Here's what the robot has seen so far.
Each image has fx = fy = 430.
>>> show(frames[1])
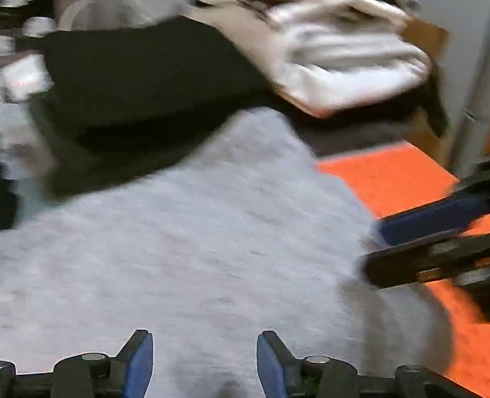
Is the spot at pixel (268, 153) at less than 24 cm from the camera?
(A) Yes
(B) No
B
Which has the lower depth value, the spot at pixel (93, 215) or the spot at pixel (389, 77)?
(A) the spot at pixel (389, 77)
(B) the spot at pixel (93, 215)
B
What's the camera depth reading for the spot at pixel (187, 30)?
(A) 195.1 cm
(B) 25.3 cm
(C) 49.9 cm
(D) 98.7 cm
C
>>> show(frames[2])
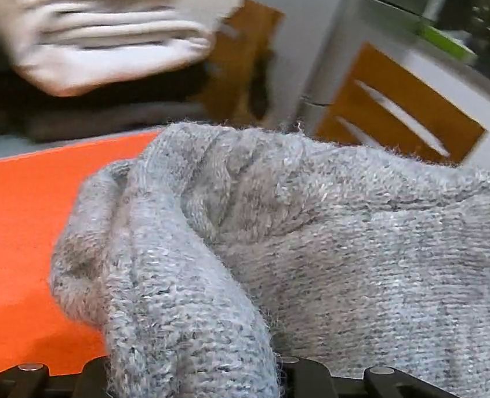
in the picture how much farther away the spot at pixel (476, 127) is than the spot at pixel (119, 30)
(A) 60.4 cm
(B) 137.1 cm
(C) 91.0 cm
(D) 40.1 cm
D
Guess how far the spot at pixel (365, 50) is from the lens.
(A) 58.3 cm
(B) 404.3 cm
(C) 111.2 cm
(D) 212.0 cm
C
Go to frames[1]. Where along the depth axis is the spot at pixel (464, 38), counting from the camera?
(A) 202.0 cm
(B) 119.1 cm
B
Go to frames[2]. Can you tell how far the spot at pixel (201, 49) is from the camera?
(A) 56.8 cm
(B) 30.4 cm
A
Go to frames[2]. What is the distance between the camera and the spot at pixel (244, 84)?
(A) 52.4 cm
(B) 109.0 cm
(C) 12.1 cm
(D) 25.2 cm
B
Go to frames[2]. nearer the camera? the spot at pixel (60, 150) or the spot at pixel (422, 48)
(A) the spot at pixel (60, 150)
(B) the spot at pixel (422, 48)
A
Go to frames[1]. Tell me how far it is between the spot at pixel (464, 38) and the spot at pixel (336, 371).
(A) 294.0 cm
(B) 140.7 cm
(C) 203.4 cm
B
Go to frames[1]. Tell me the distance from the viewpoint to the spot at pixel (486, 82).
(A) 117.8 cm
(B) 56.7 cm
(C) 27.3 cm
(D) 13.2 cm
A
